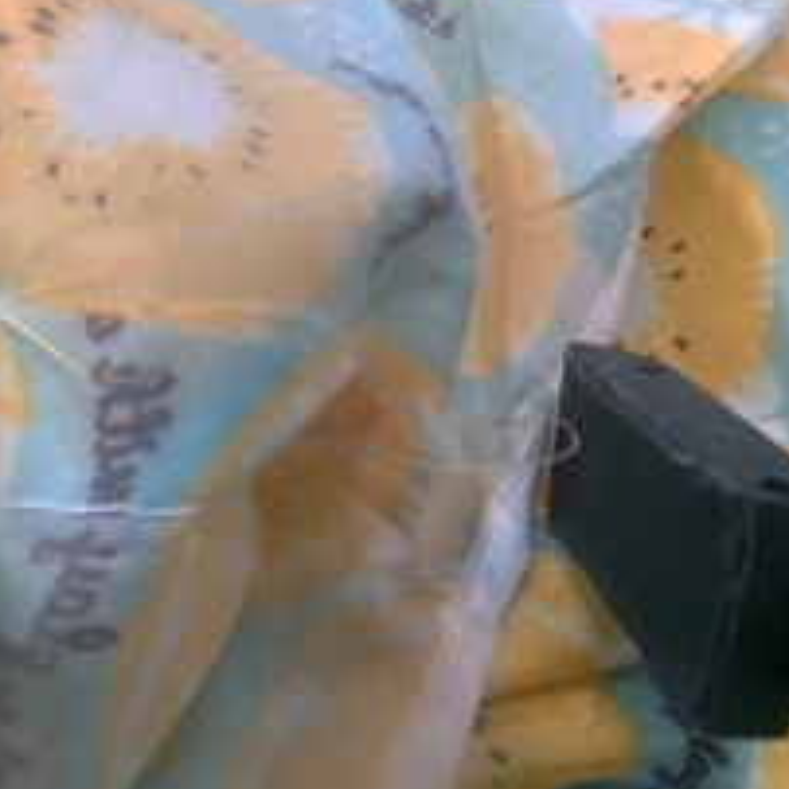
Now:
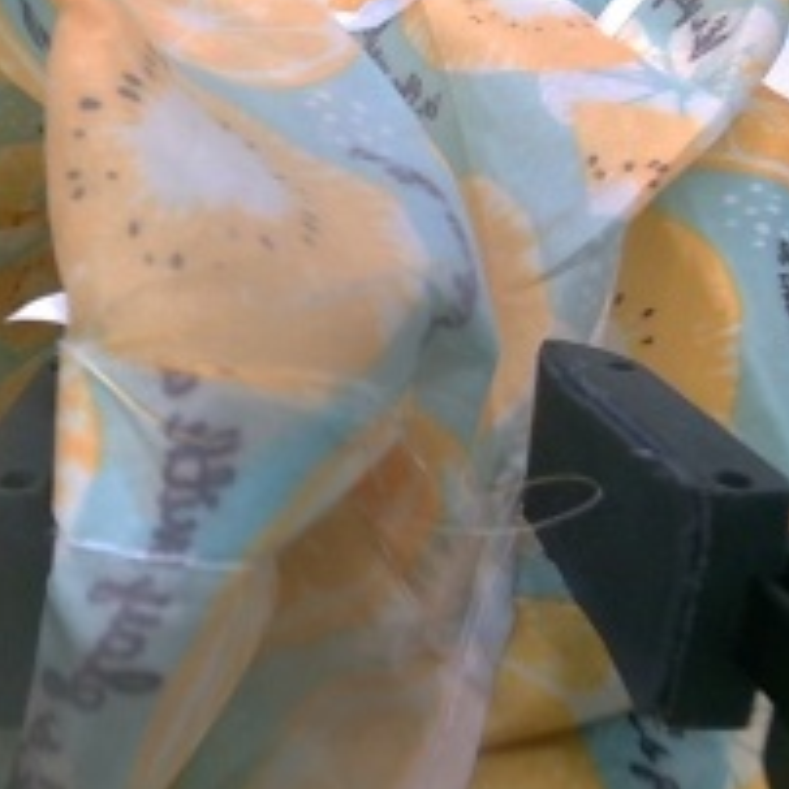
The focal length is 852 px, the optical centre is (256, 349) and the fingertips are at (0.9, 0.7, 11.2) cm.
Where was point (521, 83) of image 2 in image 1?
out of view
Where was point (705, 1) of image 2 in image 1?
out of view
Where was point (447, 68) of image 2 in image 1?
out of view
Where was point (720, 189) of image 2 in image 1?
[759, 117]
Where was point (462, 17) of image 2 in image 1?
out of view
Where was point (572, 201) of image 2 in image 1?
[597, 120]
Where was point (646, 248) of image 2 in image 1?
[677, 178]
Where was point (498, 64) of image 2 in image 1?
out of view
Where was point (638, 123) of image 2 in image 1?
[670, 40]
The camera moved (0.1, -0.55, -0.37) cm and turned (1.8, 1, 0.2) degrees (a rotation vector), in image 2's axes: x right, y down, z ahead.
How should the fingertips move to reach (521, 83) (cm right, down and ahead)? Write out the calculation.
Same point in image 1: out of view, so can't triangulate
Depth by eye: about 13.0 cm
Right of the camera = (x - centre x) * depth / focal length = (521 - 256) * 13.0 / 852 = 4.0 cm
Down from the camera = (y - centre y) * depth / focal length = (83 - 349) * 13.0 / 852 = -4.1 cm
Offset = (right, down, depth) - fingertips = (4.0, -4.1, 13.0) - (0.9, 0.7, 11.2) = (3.1, -4.8, 1.8) cm
Between the fingers? no
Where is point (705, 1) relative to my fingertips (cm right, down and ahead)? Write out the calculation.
Same point in image 1: out of view, so can't triangulate
Depth by eye: about 13.2 cm
Right of the camera = (x - centre x) * depth / focal length = (705 - 256) * 13.2 / 852 = 7.0 cm
Down from the camera = (y - centre y) * depth / focal length = (1 - 349) * 13.2 / 852 = -5.4 cm
Offset = (right, down, depth) - fingertips = (7.0, -5.4, 13.2) - (0.9, 0.7, 11.2) = (6.1, -6.1, 2.0) cm
Between the fingers? no
